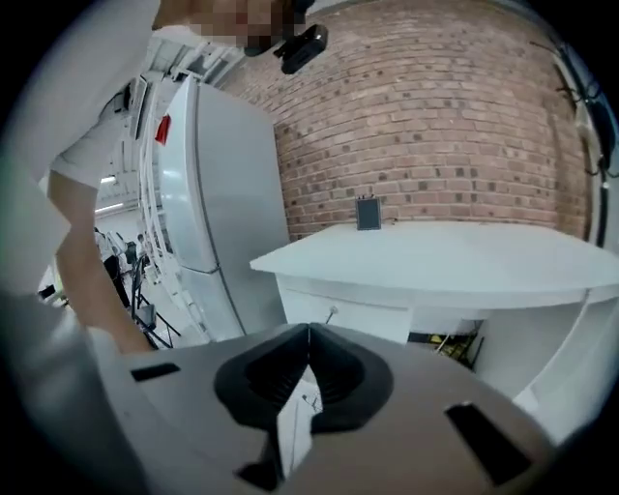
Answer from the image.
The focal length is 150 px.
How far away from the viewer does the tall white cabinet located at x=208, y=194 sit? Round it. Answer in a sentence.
Its depth is about 46 cm.
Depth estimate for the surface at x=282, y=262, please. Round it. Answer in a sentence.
It's 32 cm away.
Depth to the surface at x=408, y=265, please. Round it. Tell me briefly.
Looks like 23 cm.
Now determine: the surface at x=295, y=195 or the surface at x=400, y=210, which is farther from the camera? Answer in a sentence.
It's the surface at x=295, y=195.
